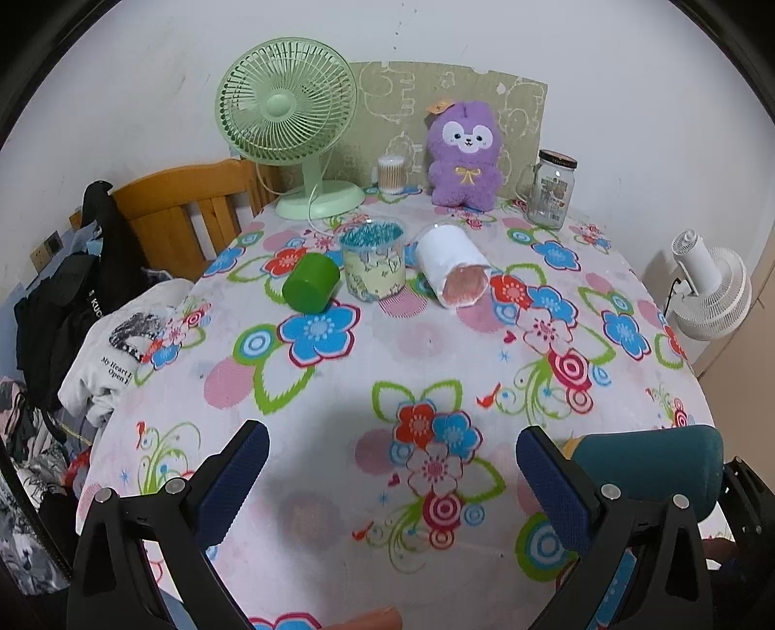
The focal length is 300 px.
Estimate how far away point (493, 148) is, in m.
0.44
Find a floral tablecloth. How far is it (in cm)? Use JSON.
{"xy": [339, 387], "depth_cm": 25.1}
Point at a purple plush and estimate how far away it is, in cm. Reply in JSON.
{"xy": [465, 155], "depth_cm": 43.9}
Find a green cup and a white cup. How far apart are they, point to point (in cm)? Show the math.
Green cup: at (310, 281), depth: about 28.3 cm
White cup: at (453, 266), depth: about 27.5 cm
Difference in the image plane: about 13.9 cm
Depth difference = 28.3 - 27.5 = 0.8 cm
Total distance = sqrt(difference in the image plane^2 + depth difference^2) = sqrt(13.9^2 + 0.8^2) = 13.9 cm
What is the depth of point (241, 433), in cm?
9.8
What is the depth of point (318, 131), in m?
0.35
